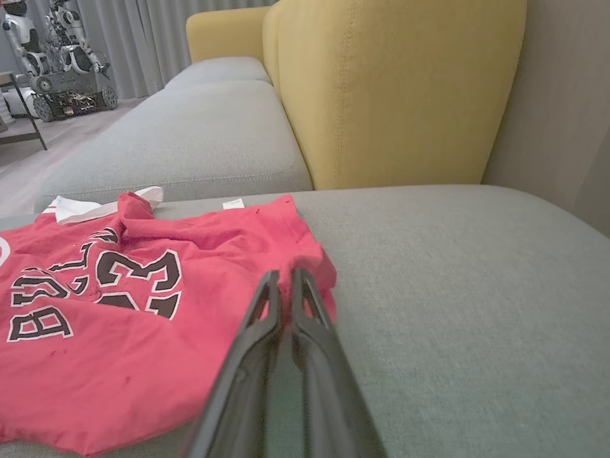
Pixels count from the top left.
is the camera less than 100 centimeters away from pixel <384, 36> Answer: Yes.
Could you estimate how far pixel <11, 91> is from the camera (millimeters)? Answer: Roughly 2670 millimeters.
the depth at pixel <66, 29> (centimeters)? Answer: Roughly 263.0 centimeters.
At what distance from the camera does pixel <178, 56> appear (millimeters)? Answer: Roughly 3243 millimeters.
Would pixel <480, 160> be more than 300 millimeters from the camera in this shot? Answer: Yes.
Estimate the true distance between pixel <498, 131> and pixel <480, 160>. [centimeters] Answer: Roughly 5.5 centimeters.
